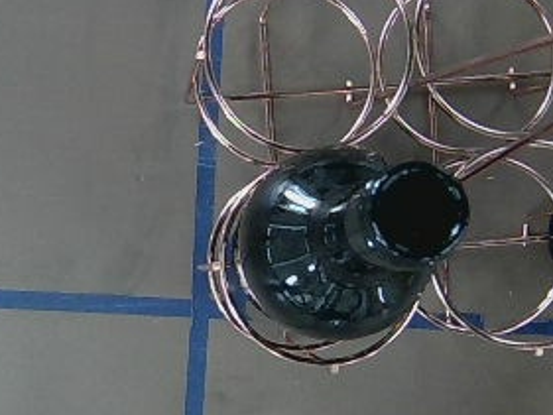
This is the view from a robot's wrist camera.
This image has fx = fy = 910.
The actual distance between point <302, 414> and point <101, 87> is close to 204 mm.
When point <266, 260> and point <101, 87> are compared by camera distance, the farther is point <101, 87>.
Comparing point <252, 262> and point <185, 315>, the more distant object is point <185, 315>.
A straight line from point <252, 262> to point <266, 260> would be 7 mm long.
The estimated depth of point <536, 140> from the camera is 410 mm.
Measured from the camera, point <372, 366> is 490 mm away.
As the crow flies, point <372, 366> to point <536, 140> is 151 mm.
